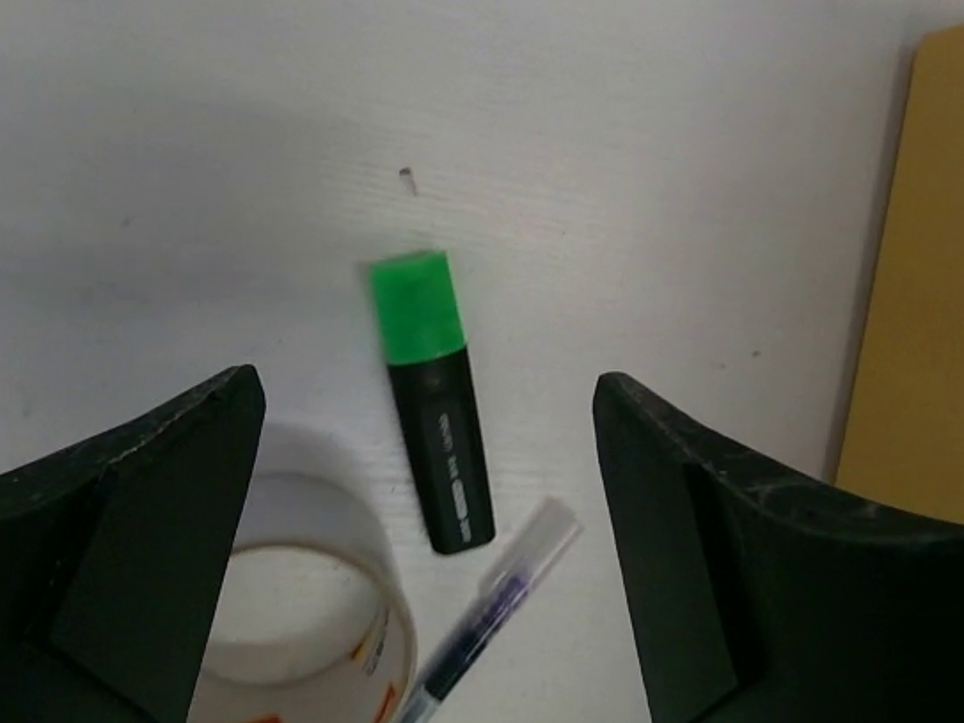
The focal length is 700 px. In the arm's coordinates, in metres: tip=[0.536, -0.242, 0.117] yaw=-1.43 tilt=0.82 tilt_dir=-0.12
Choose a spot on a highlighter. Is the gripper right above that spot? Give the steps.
Highlighter: at (421, 331)
Going straight down, the gripper lands at: (366, 331)
Offset right in the picture: about 0.015 m
Offset up in the picture: about 0.002 m
Picture right, in the arm's axes = (cos(yaw), sin(yaw)) = (cos(-1.43), sin(-1.43)) = (0.140, -0.990)
Picture up, in the arm's axes = (-sin(yaw), cos(yaw)) = (0.990, 0.140)
Move = offset right * picture right + offset up * picture up = 0.015 * (0.140, -0.990) + 0.002 * (0.990, 0.140) = (0.004, -0.015) m
Target = tip + move = (0.536, -0.242) + (0.004, -0.015) = (0.540, -0.257) m
Distance to move = sqrt(0.004^2 + (-0.015)^2) = 0.016 m
Lined up (within 0.02 m)? 0.016 < 0.02, so yes
